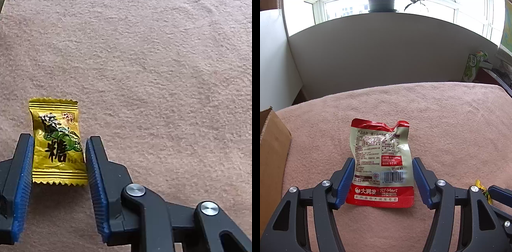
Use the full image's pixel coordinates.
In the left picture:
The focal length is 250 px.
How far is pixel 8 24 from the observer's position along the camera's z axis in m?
0.181

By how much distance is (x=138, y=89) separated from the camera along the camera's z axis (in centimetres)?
15.9

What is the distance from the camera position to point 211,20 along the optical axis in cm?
19.4

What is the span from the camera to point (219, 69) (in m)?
0.170

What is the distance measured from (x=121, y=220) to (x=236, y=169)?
8.8 centimetres

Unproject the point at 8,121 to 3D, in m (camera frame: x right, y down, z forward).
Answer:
(-0.071, -0.001, 0.142)

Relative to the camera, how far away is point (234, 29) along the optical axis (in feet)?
0.630

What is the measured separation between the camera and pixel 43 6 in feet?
0.635

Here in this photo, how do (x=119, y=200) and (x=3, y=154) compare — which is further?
(x=3, y=154)

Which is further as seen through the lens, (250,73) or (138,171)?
(250,73)

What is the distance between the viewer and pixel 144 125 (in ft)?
0.485

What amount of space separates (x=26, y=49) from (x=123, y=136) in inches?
3.91

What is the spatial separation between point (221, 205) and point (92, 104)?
0.098m

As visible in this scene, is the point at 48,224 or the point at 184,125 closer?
the point at 48,224

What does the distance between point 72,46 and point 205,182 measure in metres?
0.129

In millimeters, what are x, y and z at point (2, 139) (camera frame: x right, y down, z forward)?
(-72, 10, 135)

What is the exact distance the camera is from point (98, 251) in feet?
0.370
